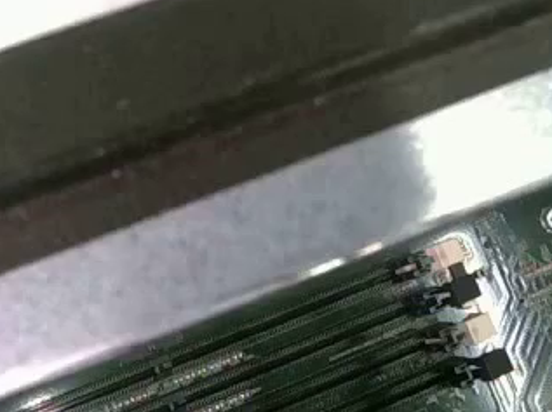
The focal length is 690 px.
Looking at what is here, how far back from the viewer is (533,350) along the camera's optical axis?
0.193m

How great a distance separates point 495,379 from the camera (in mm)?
190

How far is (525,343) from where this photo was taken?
193 millimetres

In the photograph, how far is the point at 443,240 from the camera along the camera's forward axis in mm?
188

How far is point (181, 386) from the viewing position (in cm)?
18.0

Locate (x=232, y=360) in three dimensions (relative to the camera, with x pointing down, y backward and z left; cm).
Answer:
(4.1, -18.2, 1.2)

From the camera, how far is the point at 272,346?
7.24 inches

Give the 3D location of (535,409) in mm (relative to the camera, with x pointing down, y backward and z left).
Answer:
(56, -190, -72)

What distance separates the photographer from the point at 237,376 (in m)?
0.182

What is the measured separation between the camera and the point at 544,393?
0.191 metres

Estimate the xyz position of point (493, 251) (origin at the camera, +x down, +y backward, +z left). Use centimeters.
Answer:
(1.3, -19.6, -6.2)

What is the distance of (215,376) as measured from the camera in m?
0.181
